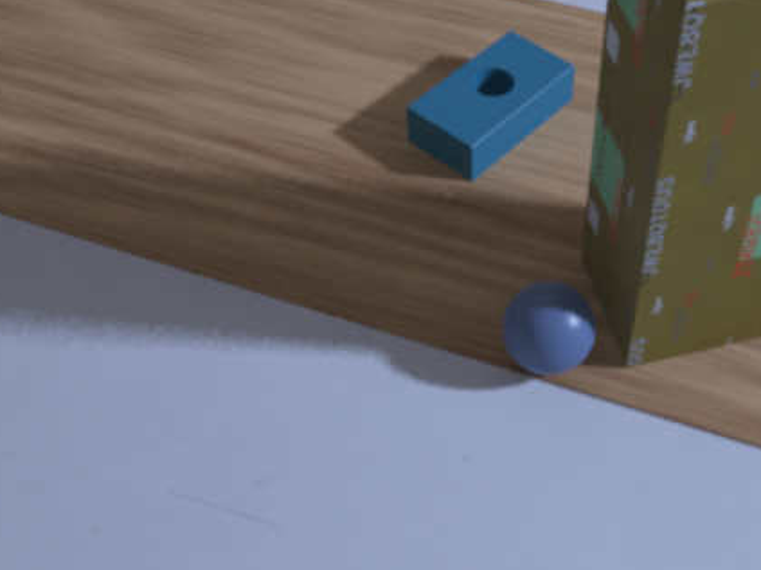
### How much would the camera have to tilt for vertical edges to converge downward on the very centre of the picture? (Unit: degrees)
38

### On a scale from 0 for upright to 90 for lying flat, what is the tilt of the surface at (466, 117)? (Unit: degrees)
90

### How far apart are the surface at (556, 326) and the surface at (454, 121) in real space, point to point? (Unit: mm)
142

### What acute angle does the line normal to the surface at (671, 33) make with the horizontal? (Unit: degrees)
1

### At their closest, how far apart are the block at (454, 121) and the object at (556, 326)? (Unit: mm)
90

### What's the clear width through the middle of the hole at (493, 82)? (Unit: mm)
22

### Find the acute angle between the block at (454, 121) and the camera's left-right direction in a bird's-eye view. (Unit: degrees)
45

